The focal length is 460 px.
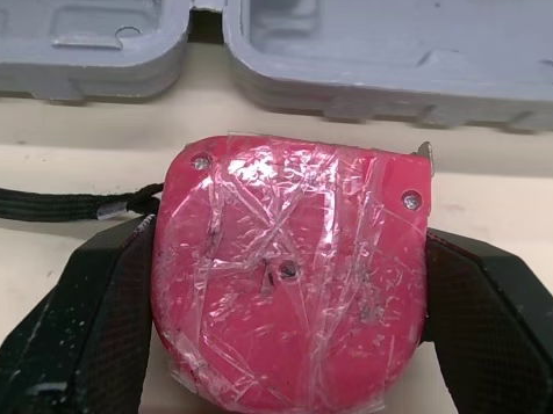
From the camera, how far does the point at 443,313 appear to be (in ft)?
0.30

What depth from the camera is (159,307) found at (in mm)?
88

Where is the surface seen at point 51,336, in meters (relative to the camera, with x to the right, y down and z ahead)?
(-0.031, 0.018, 0.060)

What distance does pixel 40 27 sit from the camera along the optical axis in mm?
120

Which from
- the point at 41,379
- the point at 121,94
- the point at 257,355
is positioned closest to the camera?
the point at 41,379

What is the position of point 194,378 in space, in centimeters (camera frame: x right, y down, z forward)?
(-1.6, 3.2, 8.5)

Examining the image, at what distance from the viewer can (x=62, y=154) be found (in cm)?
11.3

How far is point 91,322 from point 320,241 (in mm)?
47

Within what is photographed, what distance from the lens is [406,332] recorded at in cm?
9.1

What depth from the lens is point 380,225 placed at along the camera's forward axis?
9.5 cm

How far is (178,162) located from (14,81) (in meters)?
0.05

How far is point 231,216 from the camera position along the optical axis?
0.09 meters

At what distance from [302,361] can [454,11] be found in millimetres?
110

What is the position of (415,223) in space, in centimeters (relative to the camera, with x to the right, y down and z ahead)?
(2.9, 0.3, 9.7)

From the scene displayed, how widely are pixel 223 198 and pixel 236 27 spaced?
0.04 meters

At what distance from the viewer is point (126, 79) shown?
10.5cm

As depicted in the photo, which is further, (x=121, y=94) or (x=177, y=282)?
(x=121, y=94)

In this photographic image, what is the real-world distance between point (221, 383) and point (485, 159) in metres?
0.09

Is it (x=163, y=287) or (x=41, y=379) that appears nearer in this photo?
(x=41, y=379)

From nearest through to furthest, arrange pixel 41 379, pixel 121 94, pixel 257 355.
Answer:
pixel 41 379
pixel 257 355
pixel 121 94

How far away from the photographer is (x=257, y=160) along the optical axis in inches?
3.78

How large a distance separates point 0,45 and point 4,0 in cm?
3.3

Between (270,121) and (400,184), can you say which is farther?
(270,121)
